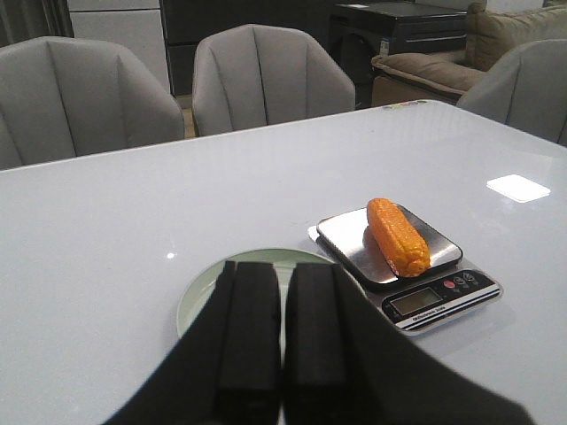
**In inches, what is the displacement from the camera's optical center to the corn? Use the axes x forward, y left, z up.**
(18.2, -5.0, -2.2)

